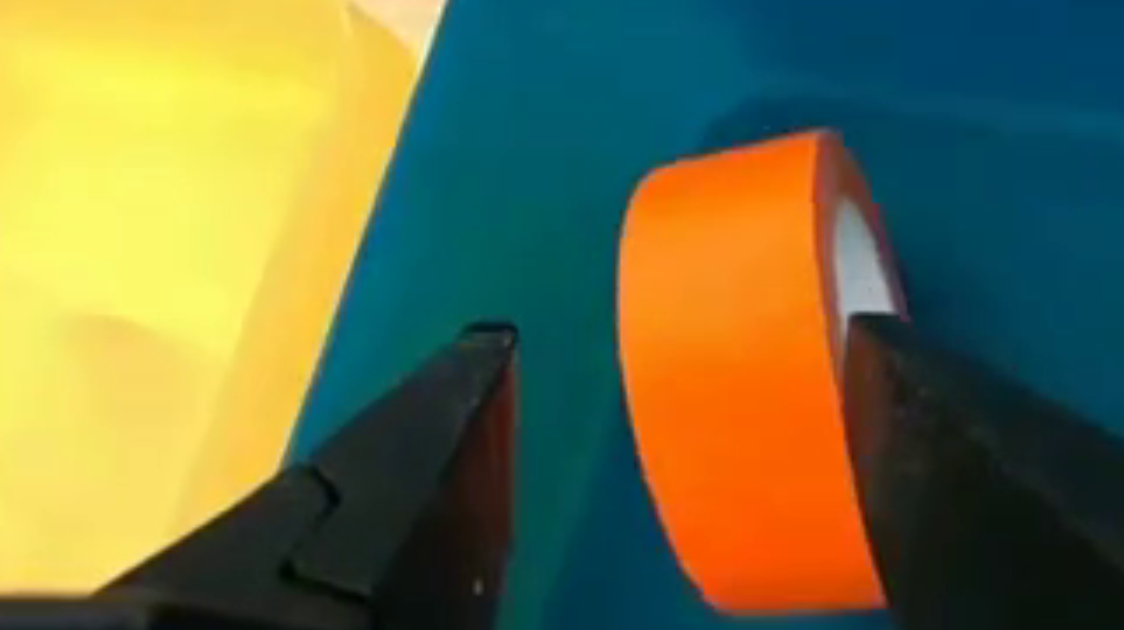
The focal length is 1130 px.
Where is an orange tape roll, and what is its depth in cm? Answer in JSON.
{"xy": [740, 372], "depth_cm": 13.0}
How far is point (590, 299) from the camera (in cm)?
19.1
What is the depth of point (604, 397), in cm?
19.6
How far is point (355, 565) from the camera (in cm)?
6.0
